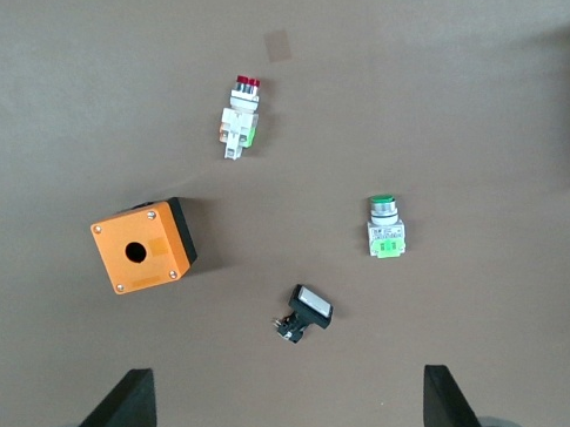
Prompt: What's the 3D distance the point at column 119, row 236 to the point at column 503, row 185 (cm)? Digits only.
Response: 40.1

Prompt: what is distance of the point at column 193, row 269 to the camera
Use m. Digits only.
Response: 0.530

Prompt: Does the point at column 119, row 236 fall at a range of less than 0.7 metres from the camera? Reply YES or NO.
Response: YES

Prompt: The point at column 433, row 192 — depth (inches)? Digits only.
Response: 19.1

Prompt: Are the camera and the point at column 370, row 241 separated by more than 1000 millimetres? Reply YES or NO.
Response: NO

